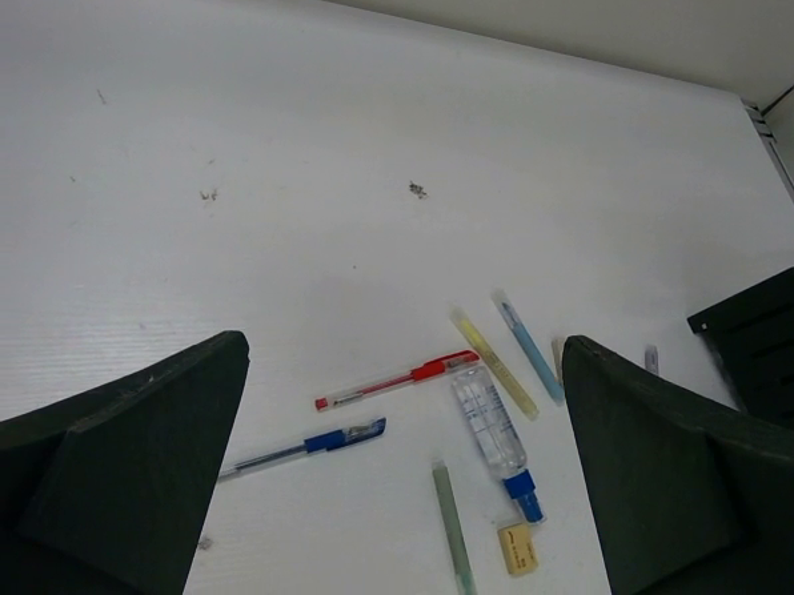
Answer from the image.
the light-blue pen located at column 501, row 301 lateral offset from the gripper axis (centimetres; use signs: + is right): +8.2
the blue pen located at column 339, row 438 distance along gripper axis (centimetres): 7.7
sideways alignment to the beige eraser (centimetres; count right as positive): +8.2
distance from fingertips to the red pen located at column 430, row 369 (centimetres): 30.1
the light-blue pen located at column 501, row 301 forward distance from tips along the approach axis (centimetres): 22.7
the beige eraser forward separation from the jaw tips along the approach axis (centimetres): 1.0
fingertip-to-blue pen located at column 339, row 438 lateral offset (centimetres; positive means right): -5.7
